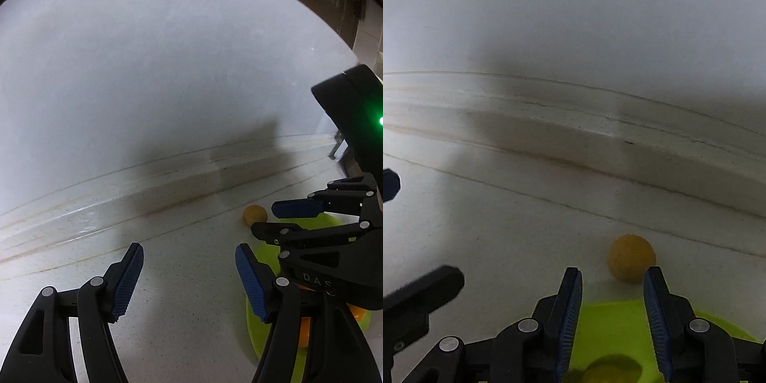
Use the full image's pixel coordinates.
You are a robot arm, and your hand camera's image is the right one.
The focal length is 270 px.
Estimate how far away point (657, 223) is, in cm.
16.9
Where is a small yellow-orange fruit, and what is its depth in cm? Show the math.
Position in the image: (631, 258)
Edges: (615, 278), (645, 239)
Span in the image = sqrt((645 - 615)^2 + (278 - 239)^2) = 49 px
Physical span: about 2.7 cm
Depth = focal length * physical span / span in the image = 270 * 2.7 / 49 = 14.9 cm
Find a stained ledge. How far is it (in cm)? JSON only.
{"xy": [565, 129], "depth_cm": 14.3}
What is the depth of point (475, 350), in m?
0.067
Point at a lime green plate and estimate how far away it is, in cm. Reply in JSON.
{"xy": [609, 321], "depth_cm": 12.8}
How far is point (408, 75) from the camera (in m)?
0.133
